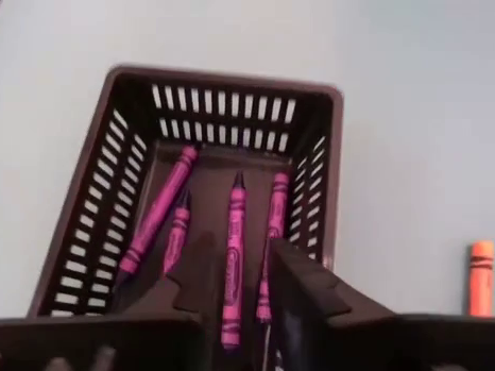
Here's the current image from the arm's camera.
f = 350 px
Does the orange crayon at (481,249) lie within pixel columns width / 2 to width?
yes
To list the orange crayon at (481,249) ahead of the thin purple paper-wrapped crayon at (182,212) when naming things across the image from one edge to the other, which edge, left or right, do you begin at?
right
